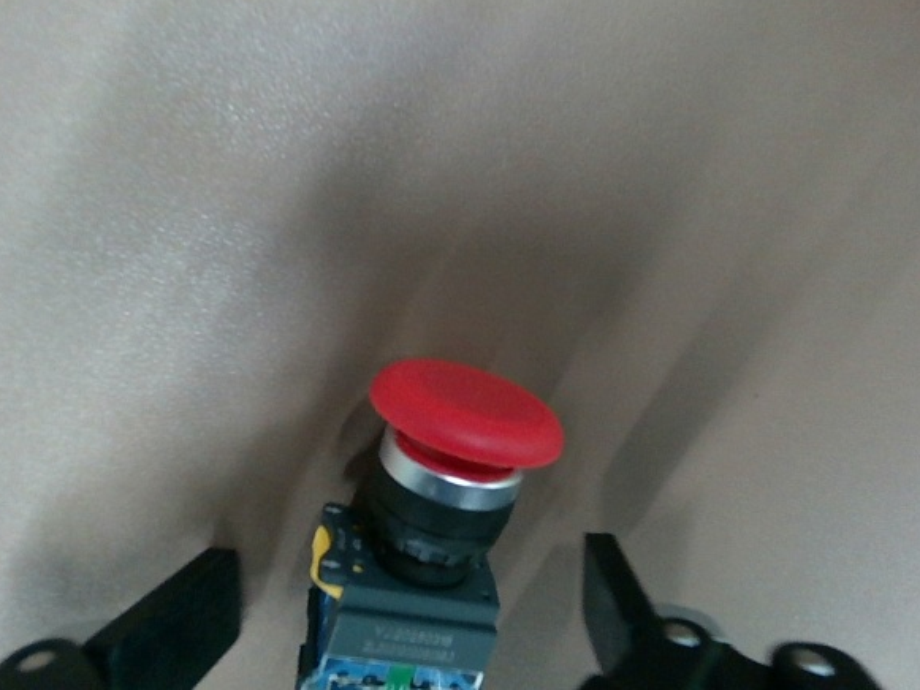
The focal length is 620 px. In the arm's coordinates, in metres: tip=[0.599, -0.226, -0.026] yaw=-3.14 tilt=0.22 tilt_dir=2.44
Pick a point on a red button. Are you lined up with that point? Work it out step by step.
Red button: pixel (456, 409)
Going straight down, the gripper lands at: (411, 548)
Error right in the picture ≈ 0.005 m
Error up in the picture ≈ 0.055 m
Picture right, in the arm's axes = (cos(yaw), sin(yaw)) = (cos(-3.14), sin(-3.14)) = (-1.000, -0.002)
Picture up, in the arm's axes = (-sin(yaw), cos(yaw)) = (0.002, -1.000)
Move = error right × picture right + error up × picture up = 0.005 × (-1.000, -0.002) + 0.055 × (0.002, -1.000) = (-0.005, -0.055) m
New position = tip + move = (0.599, -0.226) + (-0.005, -0.055) = (0.594, -0.281) m
Length of the move = √((-0.005)² + (-0.055)²) = 0.055 m
Lined up (within 0.02 m)? 0.055 ≥ 0.02, so no
